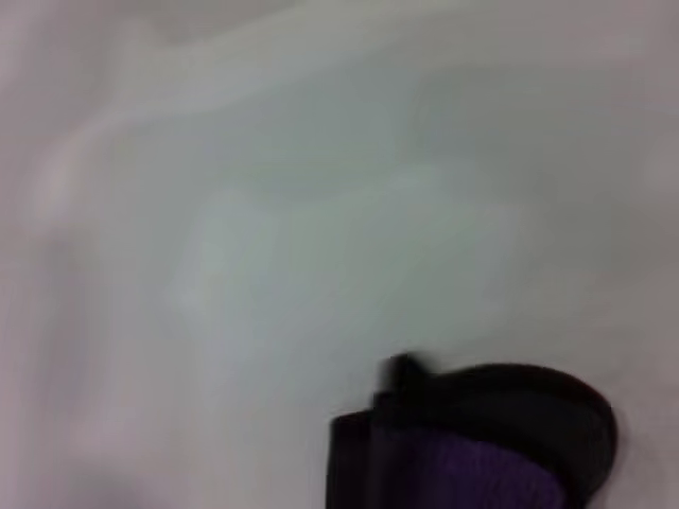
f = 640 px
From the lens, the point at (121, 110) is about 28.9 cm away.
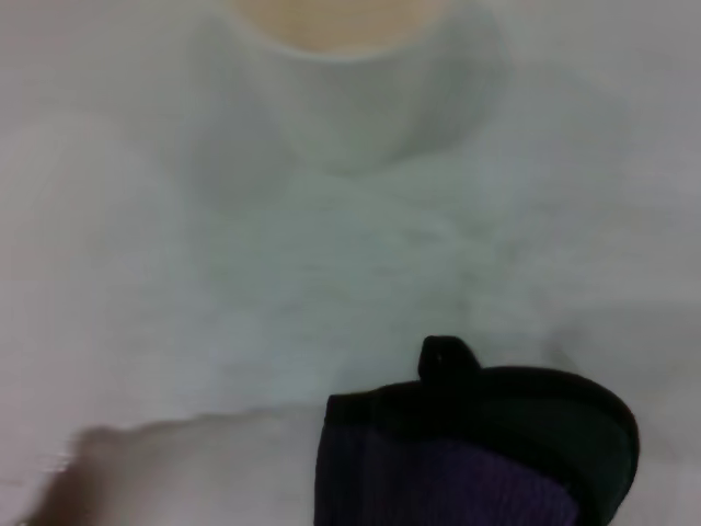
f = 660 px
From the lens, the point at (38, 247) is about 22.3 cm away.
